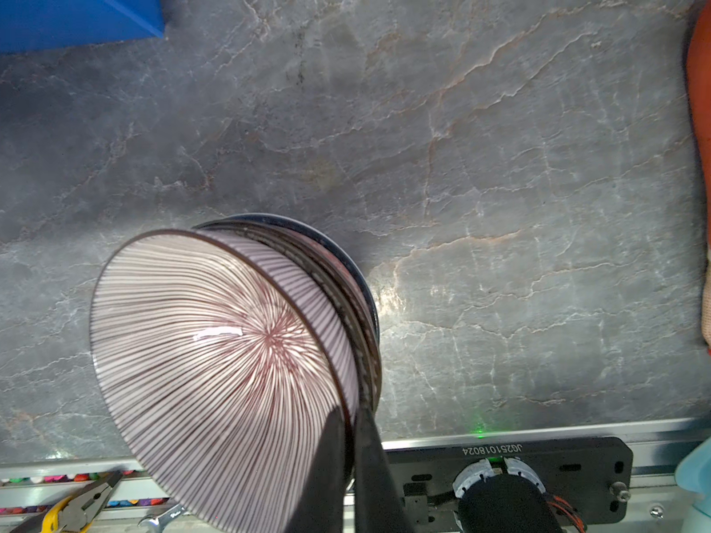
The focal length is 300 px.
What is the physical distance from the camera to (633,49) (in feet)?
0.540

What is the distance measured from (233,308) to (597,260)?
0.222 m

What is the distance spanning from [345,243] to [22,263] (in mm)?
226

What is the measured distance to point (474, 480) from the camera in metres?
0.226

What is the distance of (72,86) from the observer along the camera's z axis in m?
0.171

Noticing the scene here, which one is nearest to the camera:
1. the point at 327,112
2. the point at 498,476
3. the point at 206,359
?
the point at 206,359

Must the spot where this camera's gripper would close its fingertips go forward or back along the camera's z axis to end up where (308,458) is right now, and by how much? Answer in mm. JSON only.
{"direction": "forward", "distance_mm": 32}

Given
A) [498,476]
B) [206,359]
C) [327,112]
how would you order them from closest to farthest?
[206,359] < [327,112] < [498,476]

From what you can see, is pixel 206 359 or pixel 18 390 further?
pixel 18 390

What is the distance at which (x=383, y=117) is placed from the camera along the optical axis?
17.5 centimetres

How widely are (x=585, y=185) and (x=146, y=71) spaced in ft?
0.884

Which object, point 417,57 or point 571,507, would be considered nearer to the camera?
point 417,57

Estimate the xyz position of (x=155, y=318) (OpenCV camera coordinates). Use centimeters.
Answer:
(-8.9, 2.1, 13.1)

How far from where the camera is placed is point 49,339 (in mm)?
218

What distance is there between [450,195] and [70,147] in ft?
0.785

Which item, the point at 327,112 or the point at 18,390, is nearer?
the point at 327,112

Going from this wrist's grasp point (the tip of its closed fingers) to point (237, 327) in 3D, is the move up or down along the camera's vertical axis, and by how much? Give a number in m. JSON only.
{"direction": "up", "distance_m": 0.019}

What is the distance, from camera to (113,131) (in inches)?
7.01

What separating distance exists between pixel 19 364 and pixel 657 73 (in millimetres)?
462

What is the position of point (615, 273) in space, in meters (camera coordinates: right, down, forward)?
(0.168, 0.004, 0.199)

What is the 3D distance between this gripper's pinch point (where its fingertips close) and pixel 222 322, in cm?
8.4

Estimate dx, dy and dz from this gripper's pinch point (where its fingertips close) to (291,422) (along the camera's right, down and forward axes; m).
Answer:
(-0.026, 0.020, 0.045)

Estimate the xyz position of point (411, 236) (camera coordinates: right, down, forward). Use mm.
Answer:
(35, -18, 194)

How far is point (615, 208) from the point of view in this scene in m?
0.188

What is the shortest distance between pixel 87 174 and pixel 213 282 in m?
0.134

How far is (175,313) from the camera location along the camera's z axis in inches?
5.34

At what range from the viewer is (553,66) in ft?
0.548
